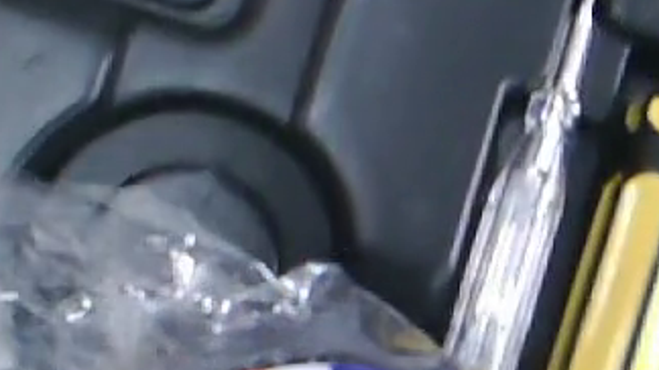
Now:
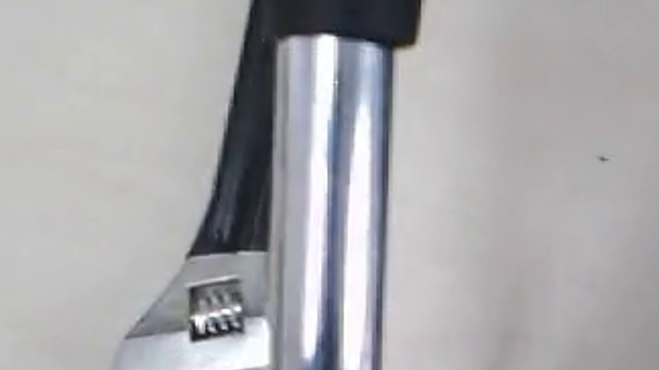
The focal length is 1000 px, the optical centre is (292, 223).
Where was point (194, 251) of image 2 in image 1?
out of view
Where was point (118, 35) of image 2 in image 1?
out of view
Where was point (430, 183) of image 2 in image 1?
out of view
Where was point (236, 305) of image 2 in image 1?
out of view
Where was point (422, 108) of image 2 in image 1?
out of view
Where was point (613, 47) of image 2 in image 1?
out of view
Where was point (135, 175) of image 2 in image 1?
out of view
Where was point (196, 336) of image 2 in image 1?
out of view
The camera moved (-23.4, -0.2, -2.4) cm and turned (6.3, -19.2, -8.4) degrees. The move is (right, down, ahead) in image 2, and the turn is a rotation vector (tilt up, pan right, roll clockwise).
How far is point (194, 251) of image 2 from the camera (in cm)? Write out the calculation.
In image 1: out of view, so can't triangulate
Estimated depth ~ 28.5 cm
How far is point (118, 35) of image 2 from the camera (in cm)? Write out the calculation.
In image 1: out of view, so can't triangulate
Estimated depth ~ 30.5 cm
